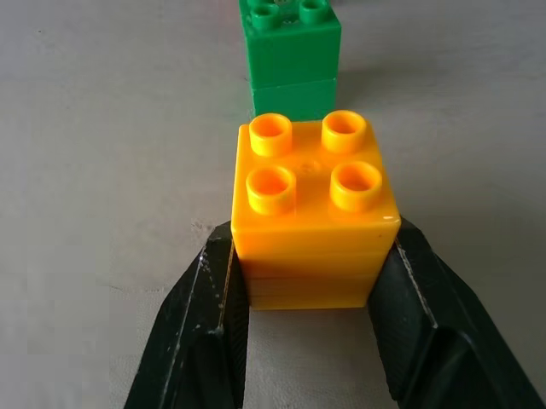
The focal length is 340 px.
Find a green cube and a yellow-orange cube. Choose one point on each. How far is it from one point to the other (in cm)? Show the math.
Green cube: pixel (290, 51), depth ≈ 11.6 cm
Yellow-orange cube: pixel (310, 214), depth ≈ 6.9 cm
Gap in the image plane ≈ 5.5 cm
Depth gap = 11.6 - 6.9 = 4.7 cm
Straight-line distance = √(gap in the image plane² + depth gap²) = √(5.5² + 4.7²) = 7.2 cm
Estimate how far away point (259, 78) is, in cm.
12.4
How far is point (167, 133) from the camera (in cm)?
13.1
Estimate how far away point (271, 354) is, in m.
0.081
